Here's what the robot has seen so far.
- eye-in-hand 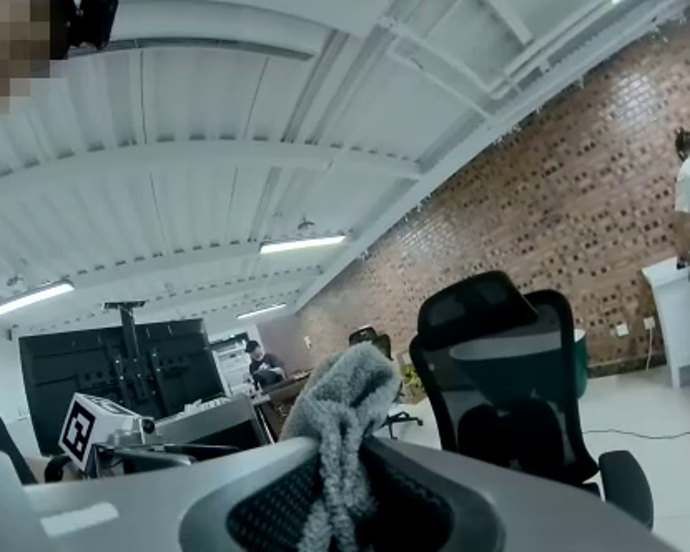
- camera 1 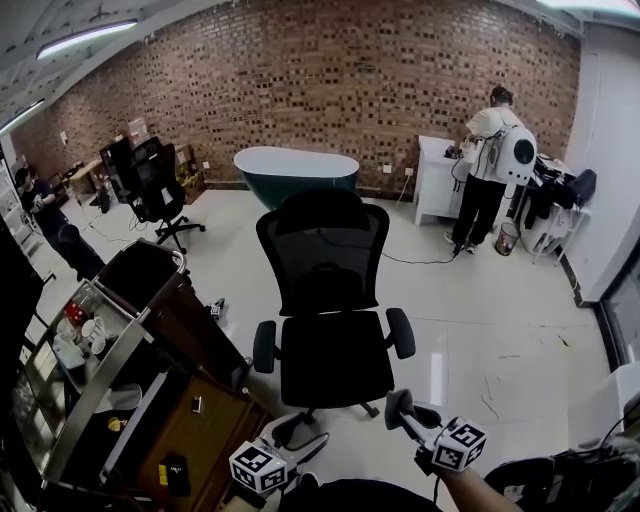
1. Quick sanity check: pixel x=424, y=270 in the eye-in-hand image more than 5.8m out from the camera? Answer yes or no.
no
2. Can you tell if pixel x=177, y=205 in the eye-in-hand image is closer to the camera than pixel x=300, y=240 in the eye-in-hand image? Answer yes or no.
yes
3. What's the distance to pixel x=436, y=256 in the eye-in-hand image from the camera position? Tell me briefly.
Maybe 3.06m.
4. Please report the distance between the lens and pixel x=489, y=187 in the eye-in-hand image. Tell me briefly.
2.38m, roughly.
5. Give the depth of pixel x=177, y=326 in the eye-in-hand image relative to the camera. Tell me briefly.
It's 1.54m away.
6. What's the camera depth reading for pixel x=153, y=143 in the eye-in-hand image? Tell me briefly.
It's 1.51m away.
